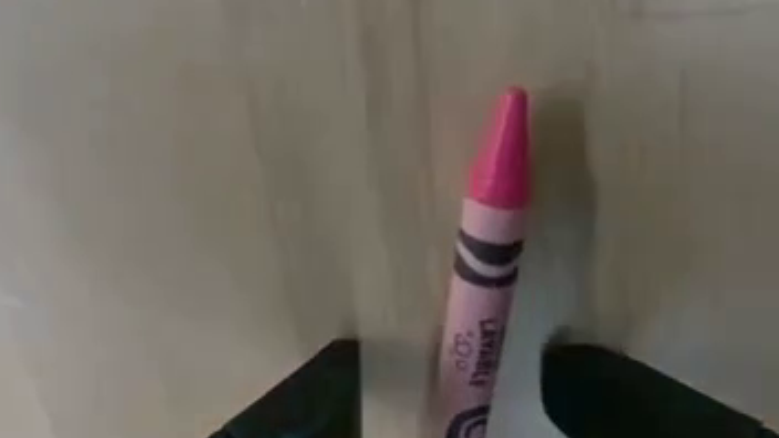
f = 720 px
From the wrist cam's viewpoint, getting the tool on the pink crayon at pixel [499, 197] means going up.
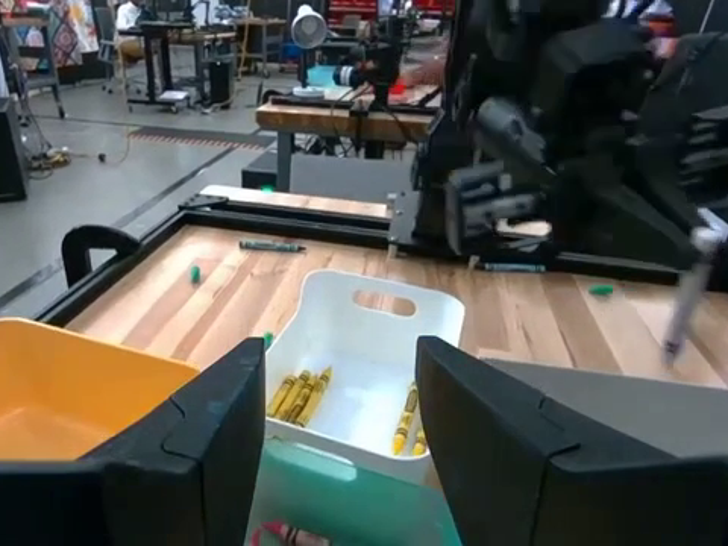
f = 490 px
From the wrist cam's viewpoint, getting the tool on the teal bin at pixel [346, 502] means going down.
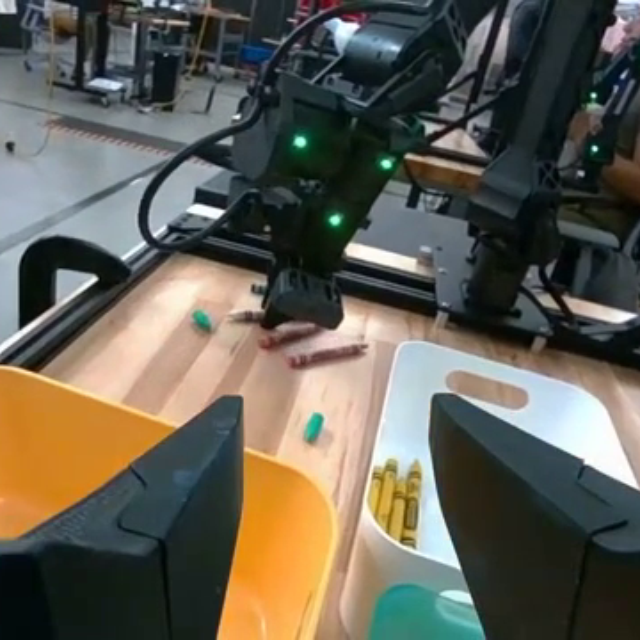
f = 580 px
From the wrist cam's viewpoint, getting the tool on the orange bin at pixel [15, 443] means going down.
